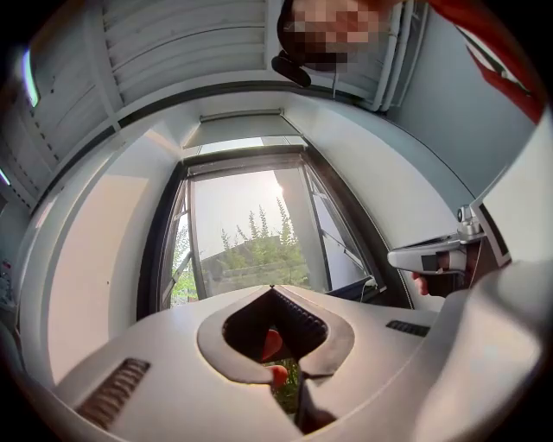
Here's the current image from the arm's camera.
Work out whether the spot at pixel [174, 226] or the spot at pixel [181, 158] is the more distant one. The spot at pixel [181, 158].
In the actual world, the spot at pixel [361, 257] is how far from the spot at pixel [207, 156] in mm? 825 mm.
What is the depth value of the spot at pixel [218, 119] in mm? 903 mm.
